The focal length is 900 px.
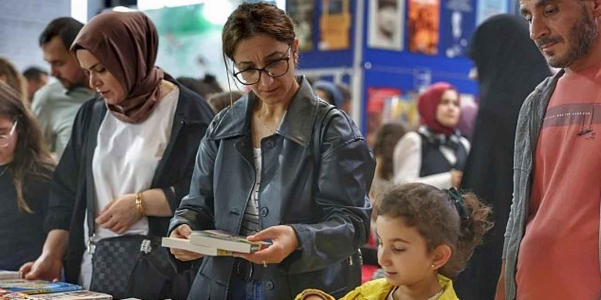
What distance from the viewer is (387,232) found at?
2.33 metres

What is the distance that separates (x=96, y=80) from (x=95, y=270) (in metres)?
0.68

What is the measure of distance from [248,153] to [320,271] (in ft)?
1.33

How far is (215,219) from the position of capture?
2.67 meters

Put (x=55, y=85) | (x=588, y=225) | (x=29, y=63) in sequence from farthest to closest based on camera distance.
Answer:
(x=29, y=63)
(x=55, y=85)
(x=588, y=225)

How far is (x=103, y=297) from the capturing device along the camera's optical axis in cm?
293

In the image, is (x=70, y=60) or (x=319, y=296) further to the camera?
(x=70, y=60)

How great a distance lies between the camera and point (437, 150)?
5.90 meters

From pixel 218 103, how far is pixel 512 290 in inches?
76.2

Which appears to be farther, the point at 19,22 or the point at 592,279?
the point at 19,22

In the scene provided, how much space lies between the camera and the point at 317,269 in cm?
252

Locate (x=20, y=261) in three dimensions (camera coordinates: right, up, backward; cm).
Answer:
(-121, -48, -387)

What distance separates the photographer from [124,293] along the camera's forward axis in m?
3.14

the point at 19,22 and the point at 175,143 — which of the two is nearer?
the point at 175,143

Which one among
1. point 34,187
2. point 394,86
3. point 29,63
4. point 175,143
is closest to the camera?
point 175,143

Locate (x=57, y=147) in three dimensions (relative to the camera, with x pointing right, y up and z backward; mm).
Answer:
(-1236, 11, -4562)

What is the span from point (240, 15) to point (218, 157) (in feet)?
1.47

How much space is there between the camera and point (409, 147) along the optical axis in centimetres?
590

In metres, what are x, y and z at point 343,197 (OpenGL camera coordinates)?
(0.12, -0.13, -2.46)

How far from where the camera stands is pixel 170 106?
329 centimetres

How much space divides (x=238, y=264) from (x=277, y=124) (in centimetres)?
42

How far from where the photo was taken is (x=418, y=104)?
636 centimetres

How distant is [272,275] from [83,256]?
1181 mm
